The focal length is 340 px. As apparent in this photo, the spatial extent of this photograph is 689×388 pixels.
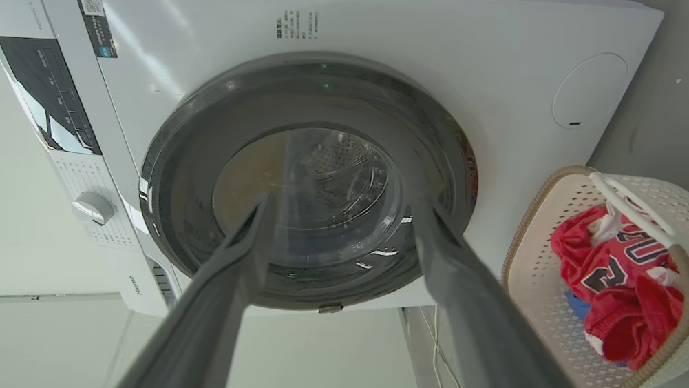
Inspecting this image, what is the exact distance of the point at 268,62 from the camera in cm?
36.4

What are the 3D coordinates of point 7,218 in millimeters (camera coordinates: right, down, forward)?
(-1272, 95, 1222)

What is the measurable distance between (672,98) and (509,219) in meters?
0.284

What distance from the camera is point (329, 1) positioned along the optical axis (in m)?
0.359

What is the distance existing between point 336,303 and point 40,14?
597 mm

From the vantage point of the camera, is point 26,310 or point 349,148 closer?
point 349,148

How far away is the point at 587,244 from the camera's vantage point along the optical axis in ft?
1.696

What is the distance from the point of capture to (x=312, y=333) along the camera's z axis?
1.431 meters

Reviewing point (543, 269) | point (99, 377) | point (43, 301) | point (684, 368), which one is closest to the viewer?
point (684, 368)

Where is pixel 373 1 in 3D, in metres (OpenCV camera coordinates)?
(0.031, -0.211, 0.363)

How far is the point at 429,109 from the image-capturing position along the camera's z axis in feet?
1.331

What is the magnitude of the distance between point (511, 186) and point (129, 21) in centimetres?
57.6

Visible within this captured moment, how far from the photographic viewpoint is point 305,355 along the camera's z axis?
1.362m

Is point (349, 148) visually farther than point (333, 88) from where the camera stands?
Yes

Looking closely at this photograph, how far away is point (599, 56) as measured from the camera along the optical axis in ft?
1.443

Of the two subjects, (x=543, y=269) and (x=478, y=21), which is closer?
(x=478, y=21)

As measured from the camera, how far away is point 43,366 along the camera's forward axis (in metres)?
1.303

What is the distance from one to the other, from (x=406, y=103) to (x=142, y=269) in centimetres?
53.2

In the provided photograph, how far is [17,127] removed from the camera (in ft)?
3.300

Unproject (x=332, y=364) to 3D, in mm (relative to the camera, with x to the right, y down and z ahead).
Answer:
(-50, 664, 1339)

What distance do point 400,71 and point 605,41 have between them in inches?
10.72

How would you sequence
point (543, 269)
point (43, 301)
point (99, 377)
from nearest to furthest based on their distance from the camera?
1. point (543, 269)
2. point (99, 377)
3. point (43, 301)

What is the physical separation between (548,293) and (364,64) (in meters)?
0.509
